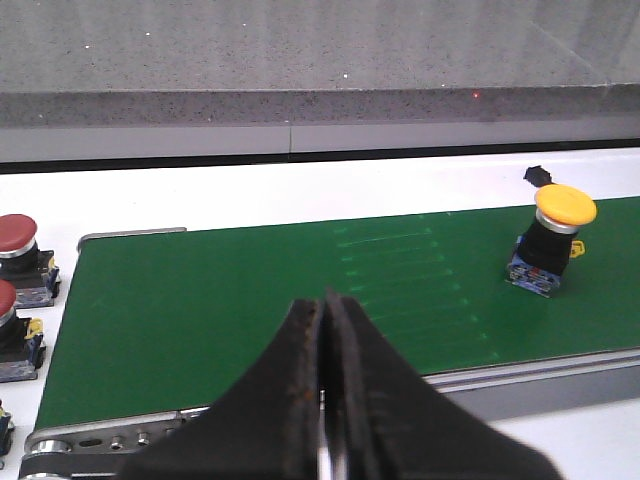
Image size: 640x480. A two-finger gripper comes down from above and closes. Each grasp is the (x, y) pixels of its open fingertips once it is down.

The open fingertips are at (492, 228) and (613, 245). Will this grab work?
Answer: Yes

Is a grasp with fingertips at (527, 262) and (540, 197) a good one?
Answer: Yes

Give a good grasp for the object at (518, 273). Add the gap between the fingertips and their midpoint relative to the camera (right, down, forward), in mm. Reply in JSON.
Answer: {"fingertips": [[506, 222], [595, 252]], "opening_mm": 61, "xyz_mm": [164, 13, 352]}

